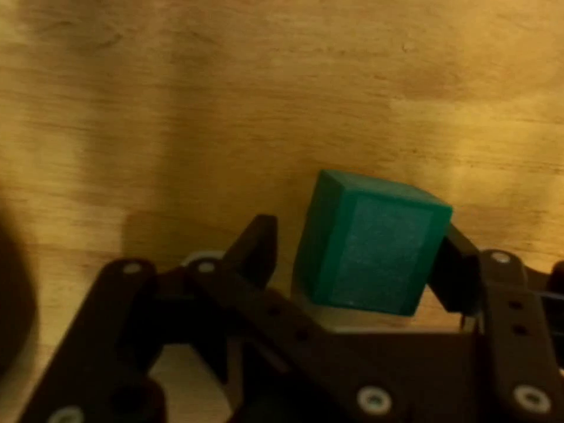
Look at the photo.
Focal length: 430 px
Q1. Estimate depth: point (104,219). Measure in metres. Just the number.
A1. 0.160

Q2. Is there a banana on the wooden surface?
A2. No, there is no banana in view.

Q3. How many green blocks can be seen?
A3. There is one green block.

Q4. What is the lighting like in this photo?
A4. Warm, yellowish and somewhat dim

